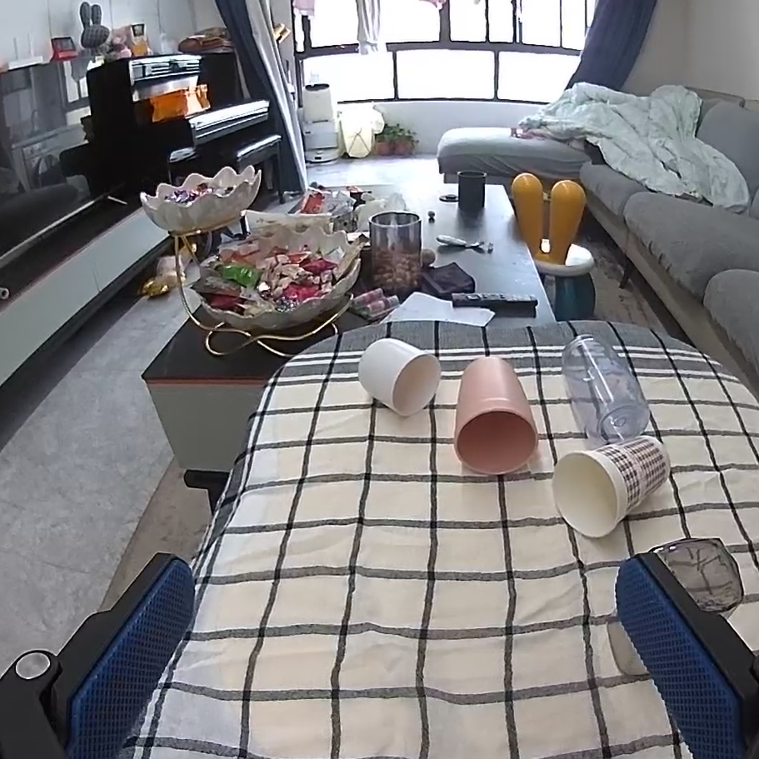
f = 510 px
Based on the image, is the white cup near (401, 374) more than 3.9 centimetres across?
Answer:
Yes.
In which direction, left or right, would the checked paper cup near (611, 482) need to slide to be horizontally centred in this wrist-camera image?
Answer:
left
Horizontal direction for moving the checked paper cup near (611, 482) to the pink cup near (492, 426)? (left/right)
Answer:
left
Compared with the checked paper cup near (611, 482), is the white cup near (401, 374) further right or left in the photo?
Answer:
left
